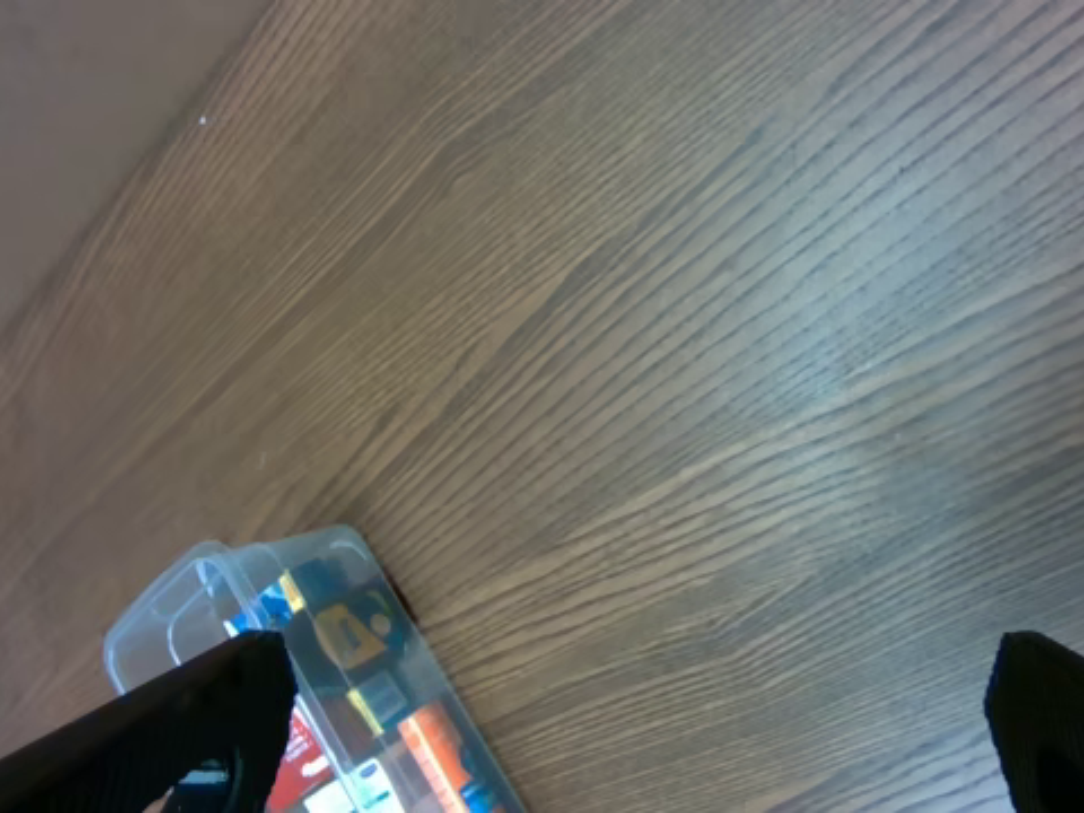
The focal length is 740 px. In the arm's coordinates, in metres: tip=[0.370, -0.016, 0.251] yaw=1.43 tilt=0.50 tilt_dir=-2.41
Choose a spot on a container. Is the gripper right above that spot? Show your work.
Container: at (389, 755)
Going straight down, the gripper lands at: (854, 417)
Error right in the image ≈ -0.225 m
Error up in the image ≈ -0.187 m
Image right, in the arm's axes = (cos(yaw), sin(yaw)) = (cos(1.43), sin(1.43)) = (0.140, 0.990)
Image up, in the arm's axes = (-sin(yaw), cos(yaw)) = (-0.990, 0.140)
Move = error right * image right + error up * image up = -0.225 * (0.140, 0.990) + (-0.187) * (-0.990, 0.140) = (0.154, -0.249) m
Target = tip + move = (0.370, -0.016) + (0.154, -0.249) = (0.524, -0.265) m
Length of the move = sqrt(0.154^2 + (-0.249)^2) = 0.293 m
Lined up (within 0.02 m)? 0.293 >= 0.02, so no
